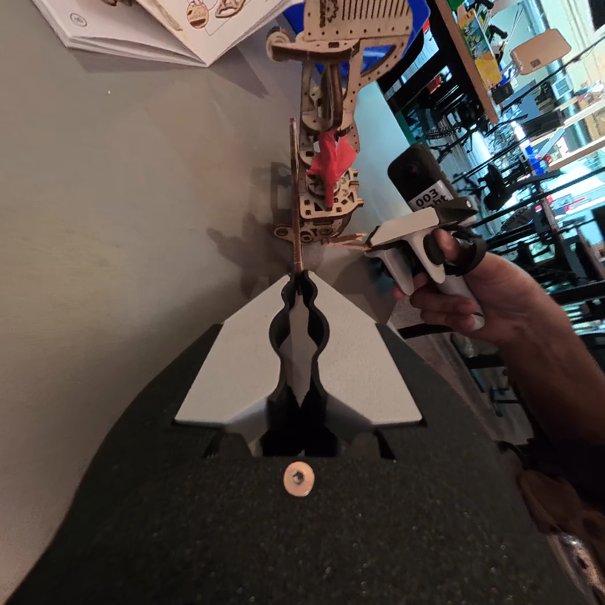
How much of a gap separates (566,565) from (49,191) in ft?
1.187

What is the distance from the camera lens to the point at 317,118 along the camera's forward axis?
0.398ft

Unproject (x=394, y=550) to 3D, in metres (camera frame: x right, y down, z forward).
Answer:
(0.015, 0.040, 0.041)

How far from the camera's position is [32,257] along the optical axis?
96 millimetres

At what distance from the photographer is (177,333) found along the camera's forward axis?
0.122 metres

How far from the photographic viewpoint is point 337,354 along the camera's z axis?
8.4cm

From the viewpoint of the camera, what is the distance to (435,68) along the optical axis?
1214 millimetres

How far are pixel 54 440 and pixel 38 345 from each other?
0.111 feet

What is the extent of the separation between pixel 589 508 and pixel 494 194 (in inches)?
174.73

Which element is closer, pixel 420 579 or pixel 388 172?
pixel 420 579

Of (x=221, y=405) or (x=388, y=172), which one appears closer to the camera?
(x=221, y=405)

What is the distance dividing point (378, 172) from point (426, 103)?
8.016 ft

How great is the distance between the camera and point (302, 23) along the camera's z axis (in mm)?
288

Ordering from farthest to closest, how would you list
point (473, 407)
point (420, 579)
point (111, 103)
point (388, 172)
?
point (473, 407)
point (388, 172)
point (111, 103)
point (420, 579)

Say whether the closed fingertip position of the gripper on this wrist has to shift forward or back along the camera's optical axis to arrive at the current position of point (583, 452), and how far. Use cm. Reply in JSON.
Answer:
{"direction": "forward", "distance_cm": 10.5}

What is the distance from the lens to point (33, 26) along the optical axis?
120 mm

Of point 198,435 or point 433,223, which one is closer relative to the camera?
point 198,435

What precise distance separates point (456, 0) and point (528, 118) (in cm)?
418.3

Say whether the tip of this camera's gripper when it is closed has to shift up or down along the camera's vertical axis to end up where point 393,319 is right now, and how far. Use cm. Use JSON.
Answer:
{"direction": "down", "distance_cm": 4.2}

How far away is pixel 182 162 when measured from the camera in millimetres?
151

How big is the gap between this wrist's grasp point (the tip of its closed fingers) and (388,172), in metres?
0.211

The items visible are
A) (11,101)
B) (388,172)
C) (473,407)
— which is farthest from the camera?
(473,407)

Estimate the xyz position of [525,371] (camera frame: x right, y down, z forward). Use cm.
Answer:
(24.2, 7.4, 27.5)

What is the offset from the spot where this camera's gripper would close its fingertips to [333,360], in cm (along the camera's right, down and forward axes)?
(1.0, 3.3, -7.1)

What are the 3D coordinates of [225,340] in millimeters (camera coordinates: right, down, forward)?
(-27, 13, 89)

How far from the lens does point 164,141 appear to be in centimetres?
14.7

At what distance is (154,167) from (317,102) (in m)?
0.092
